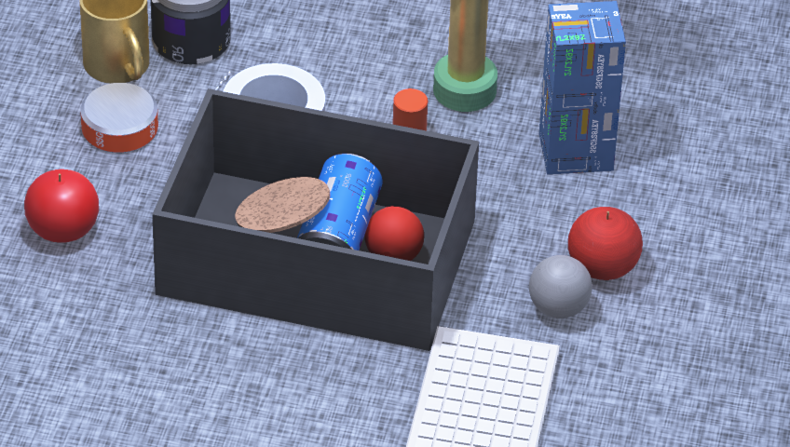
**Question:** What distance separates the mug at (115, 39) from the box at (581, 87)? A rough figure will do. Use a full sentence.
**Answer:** A string stretched from the mug at (115, 39) to the box at (581, 87) would measure 0.5 m.

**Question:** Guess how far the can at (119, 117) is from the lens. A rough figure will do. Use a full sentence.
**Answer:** The can at (119, 117) sits 3.7 m from the camera.

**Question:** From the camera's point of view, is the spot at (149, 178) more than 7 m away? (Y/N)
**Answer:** N

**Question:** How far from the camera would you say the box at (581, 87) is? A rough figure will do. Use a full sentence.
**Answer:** The box at (581, 87) is at a depth of 3.6 m.

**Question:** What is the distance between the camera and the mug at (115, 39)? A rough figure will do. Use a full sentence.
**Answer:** The camera sees the mug at (115, 39) at a depth of 3.8 m.

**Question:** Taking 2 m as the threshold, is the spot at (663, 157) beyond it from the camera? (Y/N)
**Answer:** Y

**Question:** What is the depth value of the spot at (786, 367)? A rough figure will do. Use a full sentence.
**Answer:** The scene depth at the spot at (786, 367) is 3.5 m.

